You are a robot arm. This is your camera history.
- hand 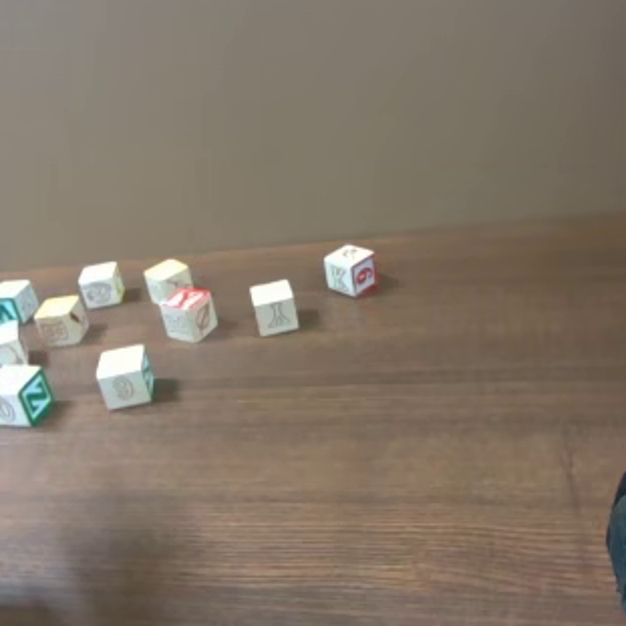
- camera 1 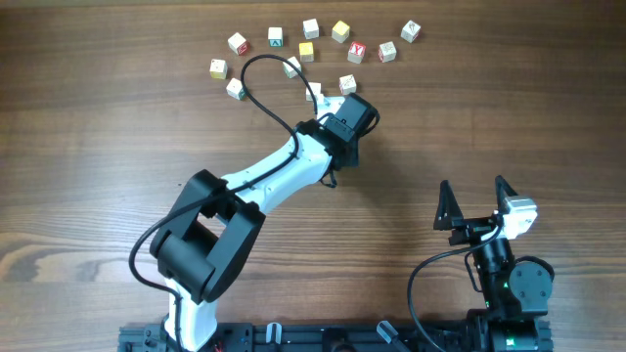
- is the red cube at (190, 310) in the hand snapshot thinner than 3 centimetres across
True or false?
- False.
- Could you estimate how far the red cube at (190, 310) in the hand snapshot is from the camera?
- Estimated at 49.2 centimetres.
